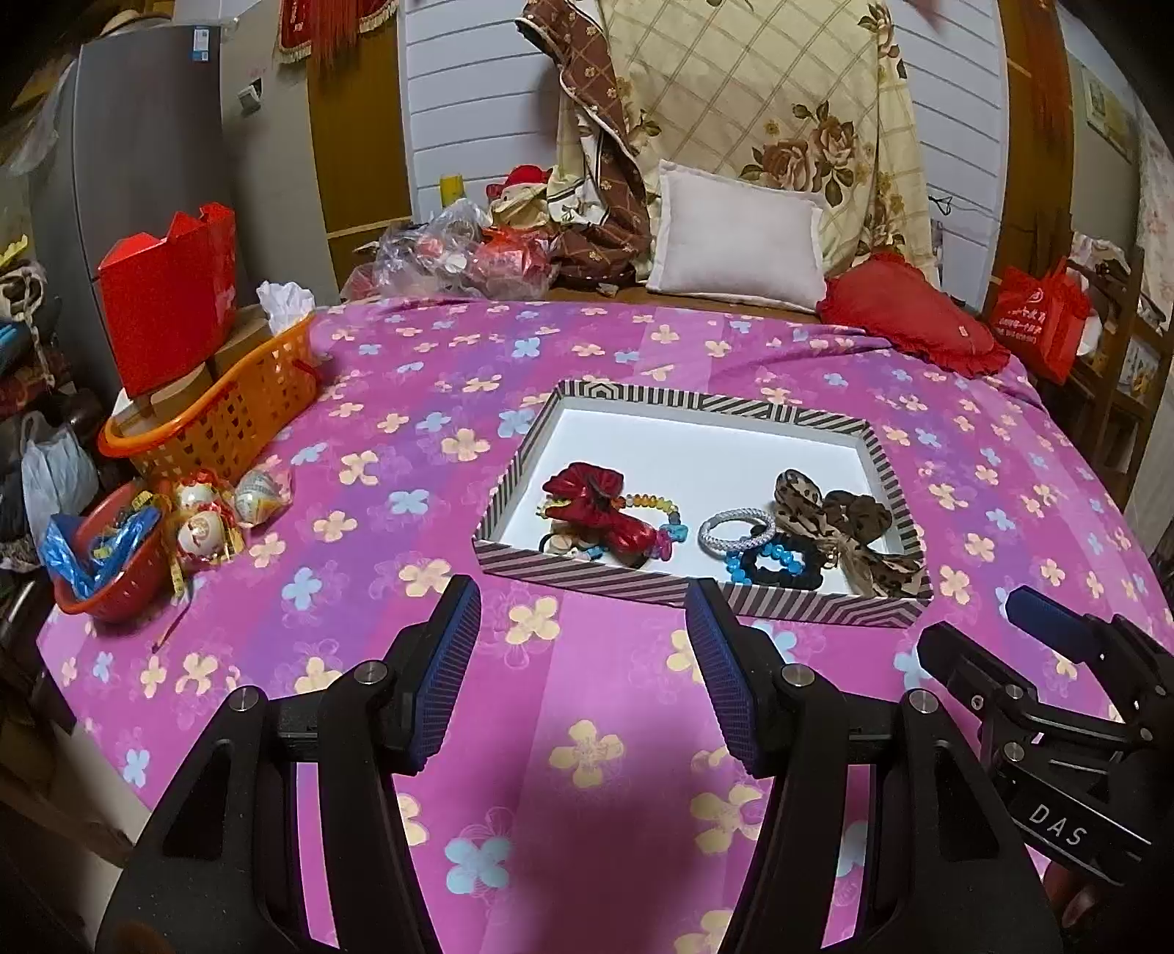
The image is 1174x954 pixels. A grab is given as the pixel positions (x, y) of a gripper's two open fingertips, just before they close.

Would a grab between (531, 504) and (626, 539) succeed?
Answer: No

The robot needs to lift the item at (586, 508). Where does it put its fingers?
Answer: [[535, 498], [629, 503]]

